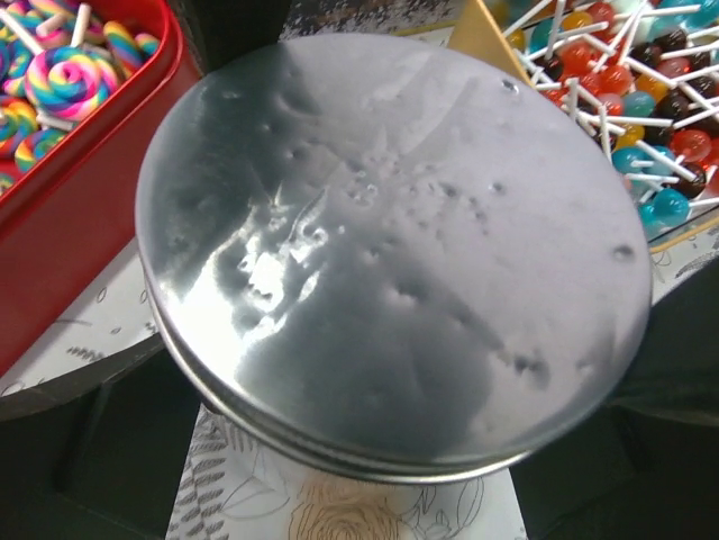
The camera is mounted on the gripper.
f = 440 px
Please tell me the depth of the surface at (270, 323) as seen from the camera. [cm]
The depth is 6.2 cm.

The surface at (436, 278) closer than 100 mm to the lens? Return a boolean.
True

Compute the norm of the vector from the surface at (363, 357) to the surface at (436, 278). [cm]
It's about 1.7 cm.

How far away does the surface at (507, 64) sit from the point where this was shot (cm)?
15.1 cm.

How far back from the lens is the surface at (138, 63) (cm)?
Roughly 15.9 cm.

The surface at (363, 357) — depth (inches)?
It's about 2.4 in away.

